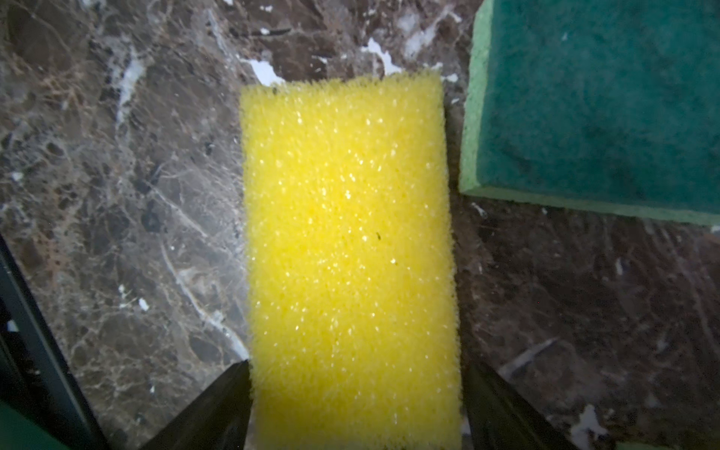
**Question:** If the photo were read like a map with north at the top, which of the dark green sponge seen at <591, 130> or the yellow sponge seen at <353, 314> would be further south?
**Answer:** the yellow sponge

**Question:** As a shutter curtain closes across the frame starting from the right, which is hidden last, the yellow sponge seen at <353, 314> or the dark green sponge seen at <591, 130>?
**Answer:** the yellow sponge

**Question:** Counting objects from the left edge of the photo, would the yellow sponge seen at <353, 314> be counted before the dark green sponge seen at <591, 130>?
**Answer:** yes

